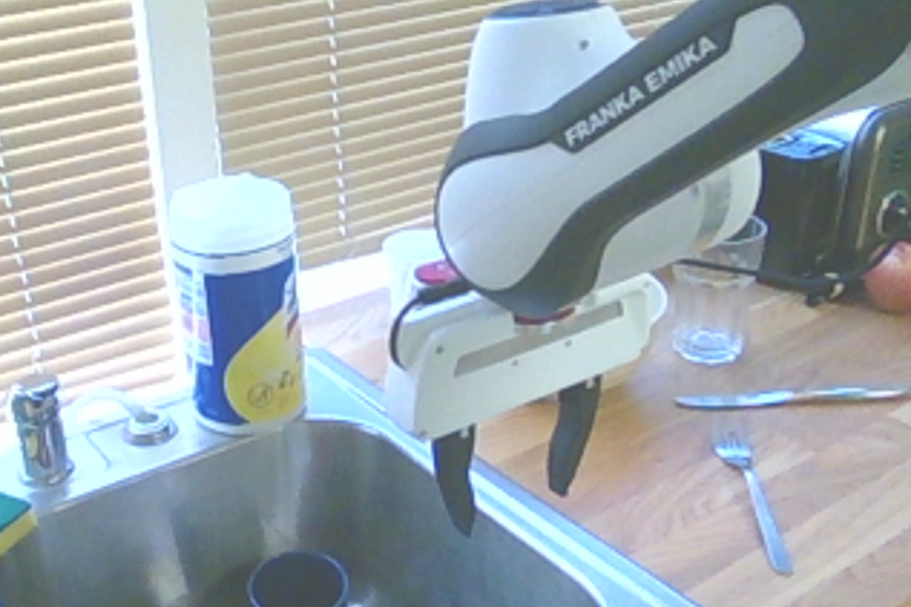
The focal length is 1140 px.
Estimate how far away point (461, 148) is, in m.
0.57
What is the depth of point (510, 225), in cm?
53.4
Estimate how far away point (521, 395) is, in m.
0.73
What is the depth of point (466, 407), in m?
0.71
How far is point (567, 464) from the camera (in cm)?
79.4
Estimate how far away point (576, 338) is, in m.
0.74
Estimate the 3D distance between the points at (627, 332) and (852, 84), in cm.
36.0
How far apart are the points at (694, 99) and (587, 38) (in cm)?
17.0
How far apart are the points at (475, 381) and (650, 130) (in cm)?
26.7
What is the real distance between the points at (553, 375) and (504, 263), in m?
0.22
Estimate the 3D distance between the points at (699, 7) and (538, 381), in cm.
33.5
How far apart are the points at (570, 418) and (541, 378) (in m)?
0.06
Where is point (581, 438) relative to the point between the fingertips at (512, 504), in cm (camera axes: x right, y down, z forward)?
4.7, -4.7, -0.4
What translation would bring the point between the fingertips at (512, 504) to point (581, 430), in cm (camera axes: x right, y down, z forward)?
4.6, -5.3, -0.7
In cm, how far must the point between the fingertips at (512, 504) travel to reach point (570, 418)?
7.4
